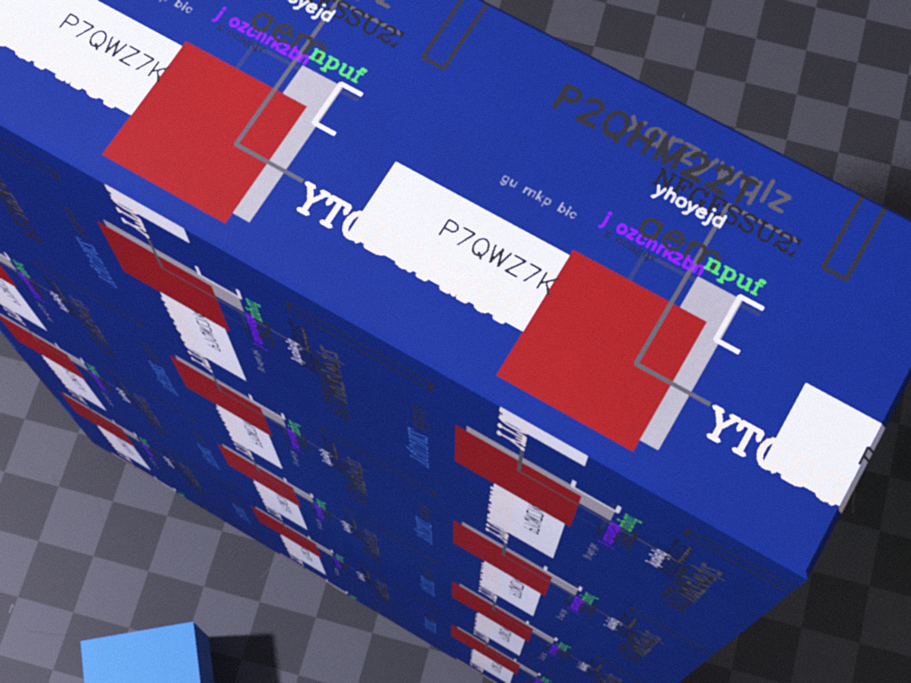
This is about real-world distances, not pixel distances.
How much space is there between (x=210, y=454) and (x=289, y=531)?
0.052 m

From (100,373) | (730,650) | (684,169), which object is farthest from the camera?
(730,650)

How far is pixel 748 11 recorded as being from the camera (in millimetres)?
549

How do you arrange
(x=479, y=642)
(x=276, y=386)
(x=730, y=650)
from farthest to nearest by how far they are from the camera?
(x=730, y=650), (x=479, y=642), (x=276, y=386)

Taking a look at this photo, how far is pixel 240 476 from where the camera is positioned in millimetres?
382

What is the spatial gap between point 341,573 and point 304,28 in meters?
0.246

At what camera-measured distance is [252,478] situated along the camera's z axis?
376mm

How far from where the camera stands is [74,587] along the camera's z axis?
1.568ft

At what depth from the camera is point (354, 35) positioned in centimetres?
22.1

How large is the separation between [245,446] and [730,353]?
162 mm

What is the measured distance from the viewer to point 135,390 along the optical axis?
0.356 m

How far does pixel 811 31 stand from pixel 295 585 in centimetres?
27.1

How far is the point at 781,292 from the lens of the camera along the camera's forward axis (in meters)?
0.208

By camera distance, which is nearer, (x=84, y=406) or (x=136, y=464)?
(x=84, y=406)

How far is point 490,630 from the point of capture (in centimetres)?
38.0

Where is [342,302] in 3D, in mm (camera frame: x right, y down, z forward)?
(-16, -5, 207)

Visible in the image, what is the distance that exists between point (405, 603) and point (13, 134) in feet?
0.768

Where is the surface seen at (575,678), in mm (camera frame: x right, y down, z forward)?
(30, 83, 372)

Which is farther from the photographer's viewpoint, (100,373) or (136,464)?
(136,464)

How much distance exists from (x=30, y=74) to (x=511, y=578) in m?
0.143

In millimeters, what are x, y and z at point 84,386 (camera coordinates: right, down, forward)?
(-97, 12, 394)

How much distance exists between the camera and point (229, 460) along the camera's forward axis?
1.211 feet
